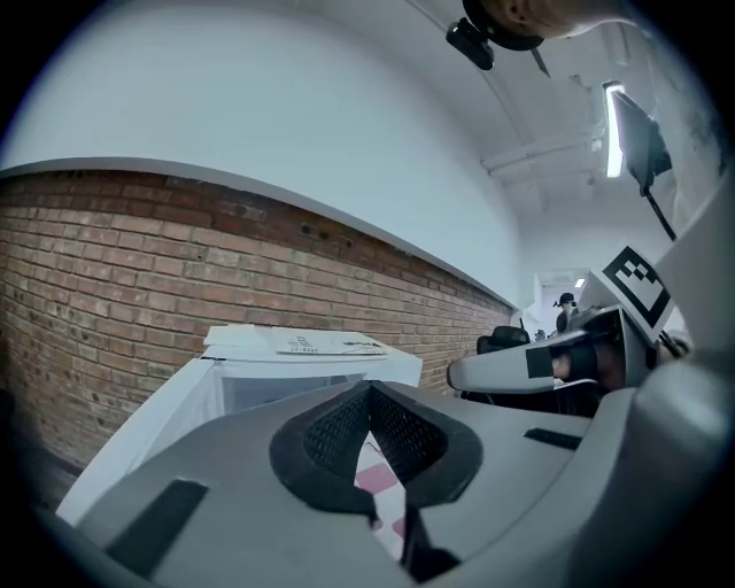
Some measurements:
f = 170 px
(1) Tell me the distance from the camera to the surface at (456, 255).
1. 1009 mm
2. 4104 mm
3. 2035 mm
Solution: 1.
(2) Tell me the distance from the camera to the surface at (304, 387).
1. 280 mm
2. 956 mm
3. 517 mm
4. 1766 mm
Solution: 3.
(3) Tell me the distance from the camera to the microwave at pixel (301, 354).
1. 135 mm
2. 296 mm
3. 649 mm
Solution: 2.
